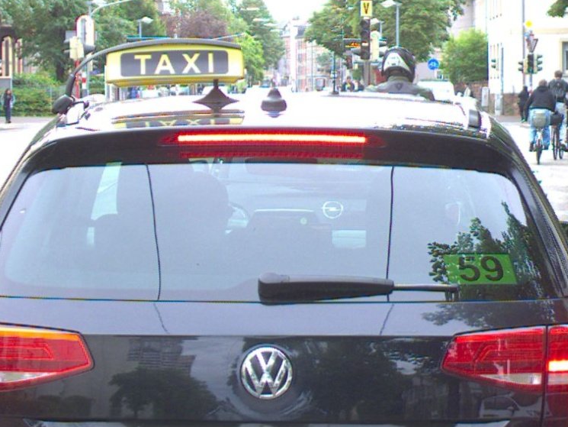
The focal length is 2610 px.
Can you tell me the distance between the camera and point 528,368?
563cm

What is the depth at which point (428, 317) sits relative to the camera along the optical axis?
18.2 feet

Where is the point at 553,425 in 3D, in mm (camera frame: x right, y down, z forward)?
(570, 445, 5533)

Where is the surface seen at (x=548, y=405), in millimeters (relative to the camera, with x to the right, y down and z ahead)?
(572, 413, 5640)

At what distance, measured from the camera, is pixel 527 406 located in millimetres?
5610

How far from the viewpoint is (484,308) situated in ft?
18.2

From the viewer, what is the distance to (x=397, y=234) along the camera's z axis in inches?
222

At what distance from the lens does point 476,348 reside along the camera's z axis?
5544 millimetres

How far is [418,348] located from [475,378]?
0.45 ft

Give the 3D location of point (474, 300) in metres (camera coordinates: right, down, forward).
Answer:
(0.41, 0.18, 5.58)

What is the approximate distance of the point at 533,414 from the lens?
18.1 feet

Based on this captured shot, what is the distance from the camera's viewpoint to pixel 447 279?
559cm

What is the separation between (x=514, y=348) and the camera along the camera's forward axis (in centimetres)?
557
